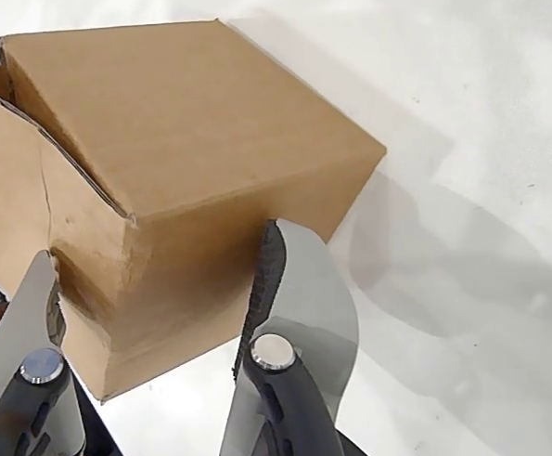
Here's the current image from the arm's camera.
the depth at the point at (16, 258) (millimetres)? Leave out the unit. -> 124
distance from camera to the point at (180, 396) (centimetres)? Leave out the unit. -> 27.8
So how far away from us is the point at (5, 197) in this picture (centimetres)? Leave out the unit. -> 11.1
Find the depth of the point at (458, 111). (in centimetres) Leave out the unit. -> 11.3
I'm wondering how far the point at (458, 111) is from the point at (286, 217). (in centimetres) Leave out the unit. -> 4.7
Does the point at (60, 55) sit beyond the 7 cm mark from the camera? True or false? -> true
